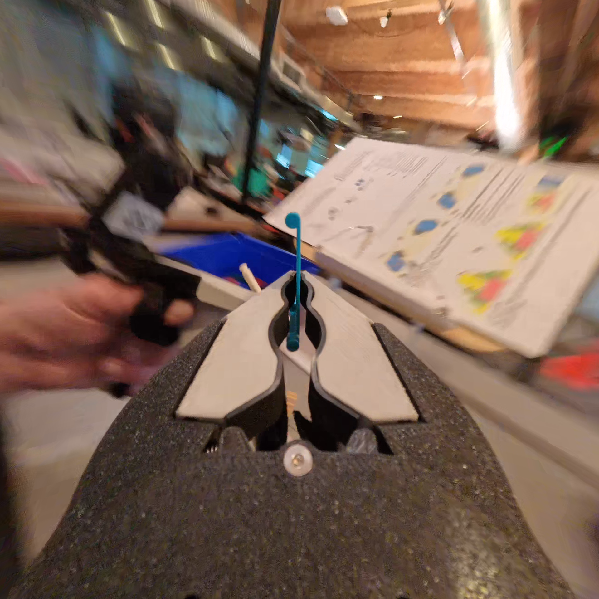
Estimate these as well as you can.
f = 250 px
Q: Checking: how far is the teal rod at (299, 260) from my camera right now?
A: Approx. 0.4 feet
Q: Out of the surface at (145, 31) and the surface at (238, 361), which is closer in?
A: The surface at (238, 361)
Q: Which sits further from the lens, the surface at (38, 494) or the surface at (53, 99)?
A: The surface at (53, 99)
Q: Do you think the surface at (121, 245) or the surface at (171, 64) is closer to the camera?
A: The surface at (121, 245)
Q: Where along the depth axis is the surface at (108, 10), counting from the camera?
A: Approx. 13.4 feet
